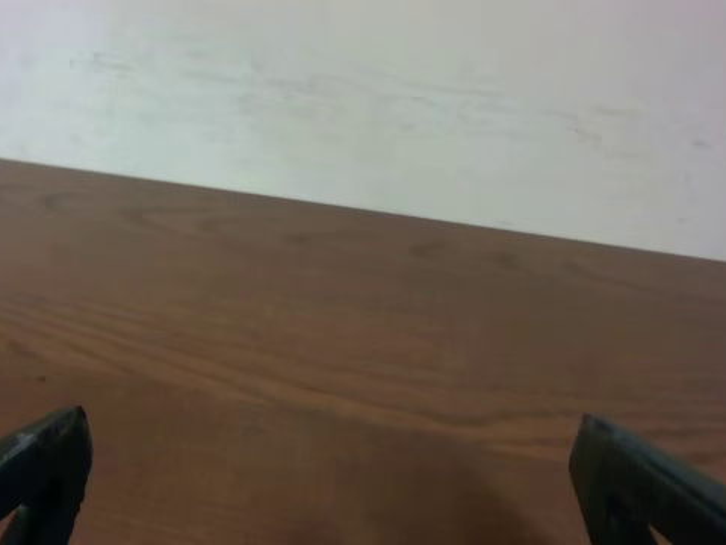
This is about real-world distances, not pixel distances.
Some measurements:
**Question:** how far is it the point at <531, 32> to the point at <49, 32>
**Answer:** 0.561 m.

**Question:** What's the camera depth reading for the point at <297, 59>?
**Answer:** 0.549 m.

**Question:** Tell me the distance from the viewpoint to the point at <580, 256>.
**Answer:** 0.569 m.

**Question:** What's the depth to the point at <449, 180>?
**Answer:** 0.591 m.

**Question:** Which is further off, the point at <531, 32> or the point at <581, 215>?
**Answer:** The point at <581, 215>.

**Question:** Where along the depth axis is the point at <49, 32>, counting from the camera?
**Answer:** 0.570 m.

**Question:** The point at <580, 256> and the point at <449, 180>: distance?
**Answer:** 0.170 m.

